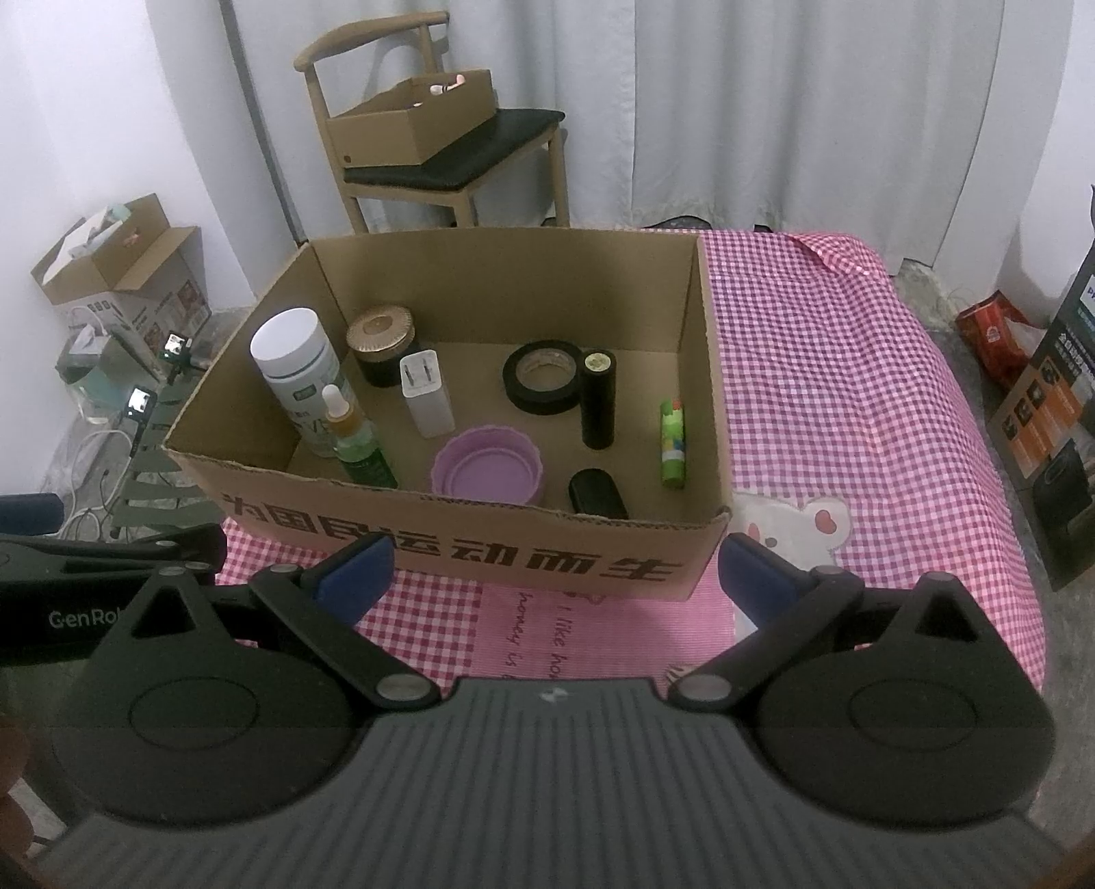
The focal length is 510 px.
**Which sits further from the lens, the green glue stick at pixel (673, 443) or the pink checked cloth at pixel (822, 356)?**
The pink checked cloth

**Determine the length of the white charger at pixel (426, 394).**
59 mm

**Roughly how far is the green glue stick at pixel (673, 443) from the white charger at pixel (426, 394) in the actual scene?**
160 mm

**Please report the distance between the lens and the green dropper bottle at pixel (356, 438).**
285 mm

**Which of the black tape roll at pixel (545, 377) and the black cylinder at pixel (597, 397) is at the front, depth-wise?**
The black cylinder

